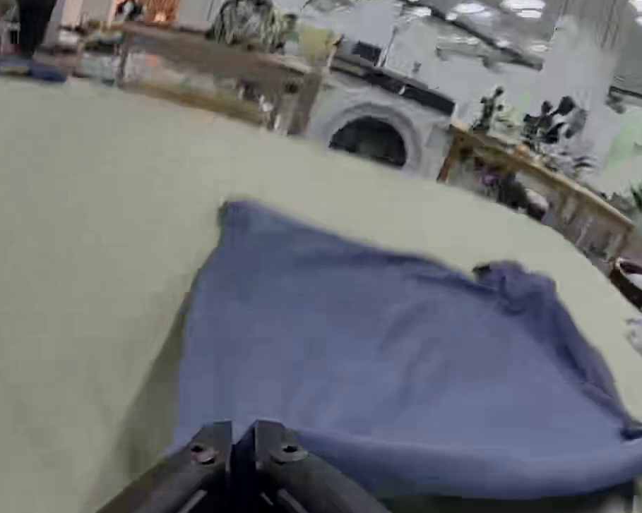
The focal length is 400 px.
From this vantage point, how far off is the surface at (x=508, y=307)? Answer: about 60.3 cm
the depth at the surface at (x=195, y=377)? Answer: about 28.3 cm
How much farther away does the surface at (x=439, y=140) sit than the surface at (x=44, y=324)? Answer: about 144.6 cm
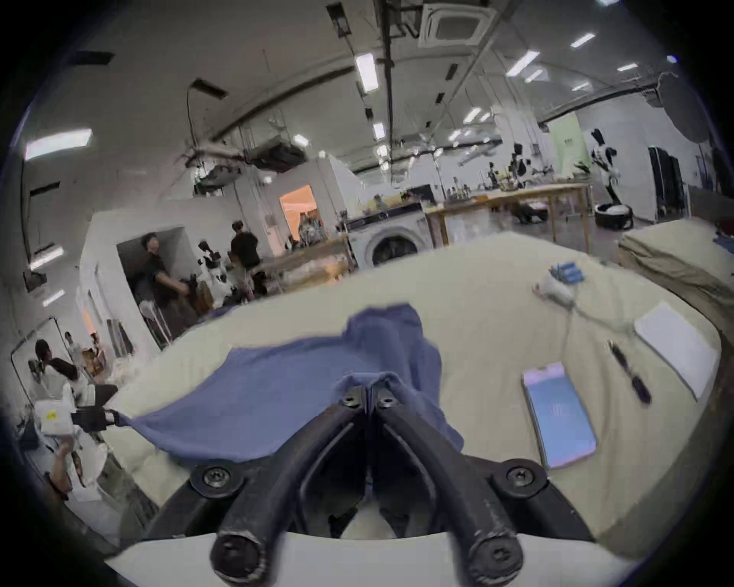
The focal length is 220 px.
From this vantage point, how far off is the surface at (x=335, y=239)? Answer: about 175.7 cm
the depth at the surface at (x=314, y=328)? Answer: about 65.2 cm
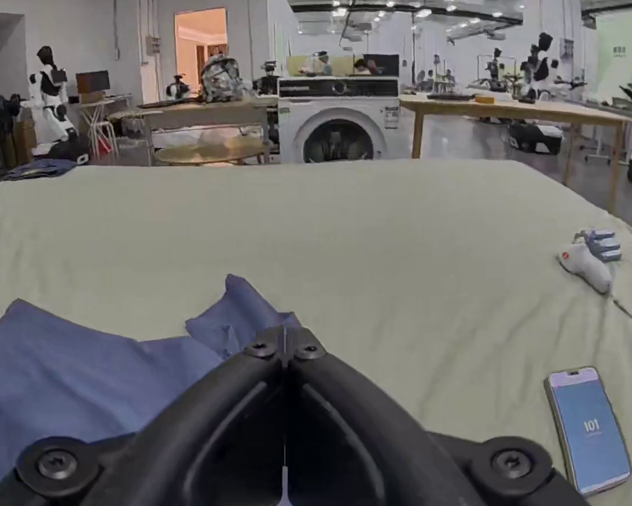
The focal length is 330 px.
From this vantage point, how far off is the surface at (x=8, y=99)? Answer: about 311.3 cm
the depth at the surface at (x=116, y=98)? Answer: about 422.6 cm
